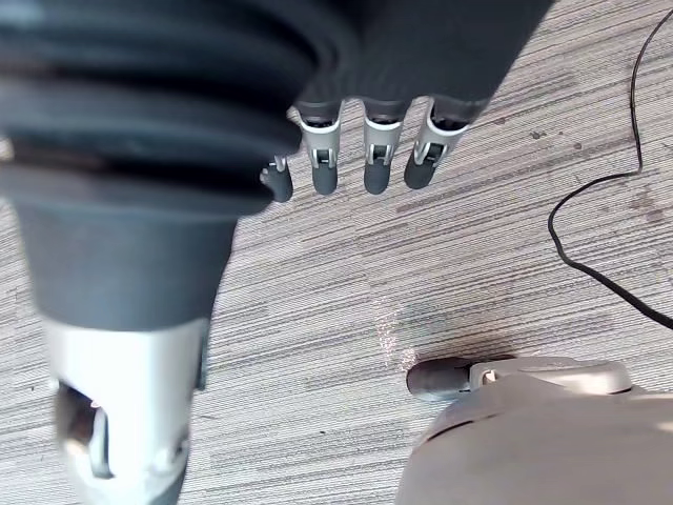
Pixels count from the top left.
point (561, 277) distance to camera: 0.511 meters
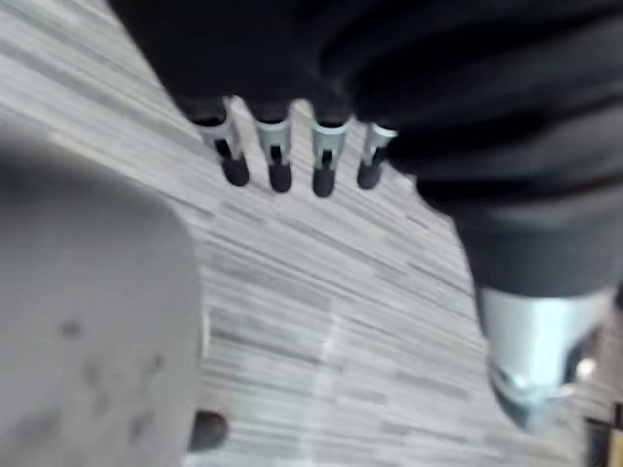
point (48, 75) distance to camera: 0.478 meters
